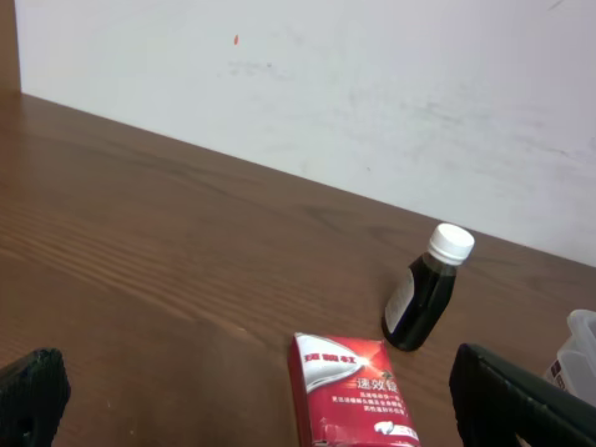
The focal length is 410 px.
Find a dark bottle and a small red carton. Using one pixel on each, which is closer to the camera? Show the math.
Dark bottle: pixel (419, 299), depth ≈ 33.0 cm
Small red carton: pixel (350, 405), depth ≈ 24.9 cm
Comparison: 24.9 < 33.0
Closer to the camera: small red carton
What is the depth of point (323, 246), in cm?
46.9
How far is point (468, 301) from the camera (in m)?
0.433
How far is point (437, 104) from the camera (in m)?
0.518
